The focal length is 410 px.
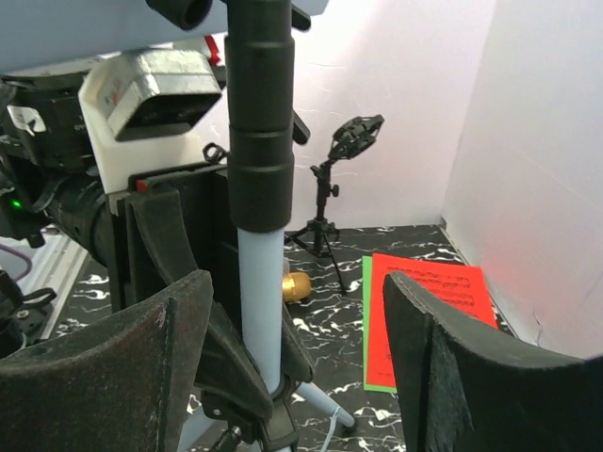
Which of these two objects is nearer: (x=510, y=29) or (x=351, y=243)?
(x=510, y=29)

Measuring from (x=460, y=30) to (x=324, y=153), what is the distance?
32.3 cm

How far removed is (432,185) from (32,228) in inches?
30.32

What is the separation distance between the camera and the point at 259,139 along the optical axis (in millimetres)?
138

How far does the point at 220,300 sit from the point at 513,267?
1.974 ft

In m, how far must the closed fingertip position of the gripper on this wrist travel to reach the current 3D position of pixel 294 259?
0.626

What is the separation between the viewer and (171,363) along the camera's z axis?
10.8cm

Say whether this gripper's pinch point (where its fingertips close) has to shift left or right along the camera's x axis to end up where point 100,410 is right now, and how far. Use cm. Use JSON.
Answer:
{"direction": "left", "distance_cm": 3.4}

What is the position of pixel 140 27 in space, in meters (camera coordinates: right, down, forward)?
(-0.059, -0.073, 0.152)

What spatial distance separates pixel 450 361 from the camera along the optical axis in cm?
7.7

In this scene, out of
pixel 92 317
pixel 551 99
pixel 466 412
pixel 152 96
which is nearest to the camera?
pixel 466 412

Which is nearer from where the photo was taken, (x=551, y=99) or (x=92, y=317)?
(x=551, y=99)

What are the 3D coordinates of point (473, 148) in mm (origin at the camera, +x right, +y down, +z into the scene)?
(337, -152, 786)

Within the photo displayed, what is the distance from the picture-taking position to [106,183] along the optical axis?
0.198 m

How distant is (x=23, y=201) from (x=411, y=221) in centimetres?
78.4

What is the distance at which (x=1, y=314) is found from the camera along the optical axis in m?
0.506

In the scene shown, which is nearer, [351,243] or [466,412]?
[466,412]

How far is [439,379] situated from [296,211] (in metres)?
0.781

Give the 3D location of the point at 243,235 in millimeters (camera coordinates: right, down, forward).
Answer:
(-22, 4, 161)

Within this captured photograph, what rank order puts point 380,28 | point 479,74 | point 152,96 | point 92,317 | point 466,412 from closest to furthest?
point 466,412 < point 152,96 < point 92,317 < point 380,28 < point 479,74

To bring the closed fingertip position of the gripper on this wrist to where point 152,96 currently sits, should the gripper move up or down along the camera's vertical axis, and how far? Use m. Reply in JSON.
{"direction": "up", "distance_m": 0.072}

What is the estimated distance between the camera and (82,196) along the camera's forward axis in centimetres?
25.0

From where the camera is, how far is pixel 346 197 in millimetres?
866

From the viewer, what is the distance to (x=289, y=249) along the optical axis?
79.9 centimetres

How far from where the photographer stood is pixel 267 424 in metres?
0.205

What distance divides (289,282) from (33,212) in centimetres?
42.8

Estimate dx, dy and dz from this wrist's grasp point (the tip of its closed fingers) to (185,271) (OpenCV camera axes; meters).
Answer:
(-0.053, 0.003, 0.046)
